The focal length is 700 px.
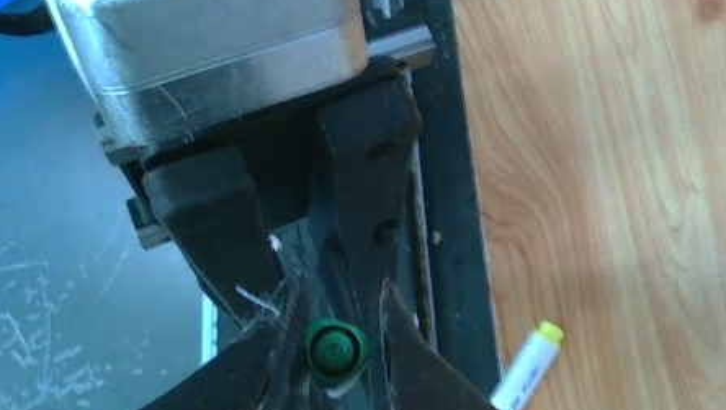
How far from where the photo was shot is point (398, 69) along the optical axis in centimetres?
15.0

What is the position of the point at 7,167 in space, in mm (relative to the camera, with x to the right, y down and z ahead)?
(-267, -28, 530)

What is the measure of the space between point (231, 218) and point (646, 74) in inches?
8.39

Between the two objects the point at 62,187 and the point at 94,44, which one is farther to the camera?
the point at 62,187

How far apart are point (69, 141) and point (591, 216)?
14.52 inches

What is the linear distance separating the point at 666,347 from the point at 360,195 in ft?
0.516

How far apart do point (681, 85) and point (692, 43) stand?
0.062 feet

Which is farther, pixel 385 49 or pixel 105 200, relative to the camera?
pixel 105 200

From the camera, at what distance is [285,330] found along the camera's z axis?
0.368ft

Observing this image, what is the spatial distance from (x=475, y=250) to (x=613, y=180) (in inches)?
2.62

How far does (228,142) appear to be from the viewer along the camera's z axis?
151 millimetres

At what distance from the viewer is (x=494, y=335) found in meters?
0.297

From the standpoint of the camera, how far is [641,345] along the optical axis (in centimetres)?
26.3

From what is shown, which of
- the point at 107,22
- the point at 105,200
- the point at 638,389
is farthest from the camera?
the point at 105,200

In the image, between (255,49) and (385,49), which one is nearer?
(255,49)

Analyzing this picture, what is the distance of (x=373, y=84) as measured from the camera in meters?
0.149

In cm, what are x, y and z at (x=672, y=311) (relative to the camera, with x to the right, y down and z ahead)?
(11.6, 4.0, 26.0)

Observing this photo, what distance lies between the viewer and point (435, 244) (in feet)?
1.068

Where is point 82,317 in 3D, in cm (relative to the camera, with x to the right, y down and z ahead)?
(-17.1, 6.9, 43.1)

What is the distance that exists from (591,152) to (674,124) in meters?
0.034

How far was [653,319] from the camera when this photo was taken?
263 millimetres

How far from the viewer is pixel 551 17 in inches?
12.76

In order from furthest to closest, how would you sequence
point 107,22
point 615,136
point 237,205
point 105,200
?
point 105,200
point 615,136
point 237,205
point 107,22
